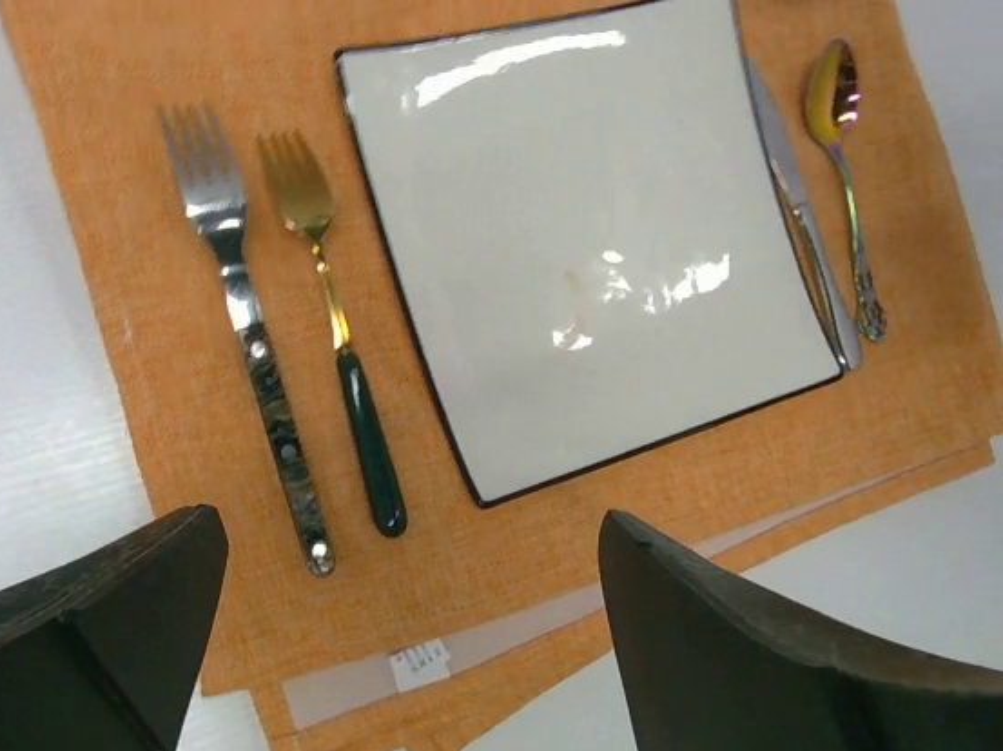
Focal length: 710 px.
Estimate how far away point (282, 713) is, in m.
0.32
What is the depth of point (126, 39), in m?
0.28
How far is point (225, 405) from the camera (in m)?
0.30
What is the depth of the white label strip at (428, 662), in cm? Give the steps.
Physical size ≈ 2.6 cm
Endpoints: (394, 674), (448, 656)
Size in the image = sqrt((448 - 394)^2 + (674 - 656)^2) = 57 px
Distance = focal length * physical size / size in the image = 710 * 2.6 / 57 = 32.4 cm
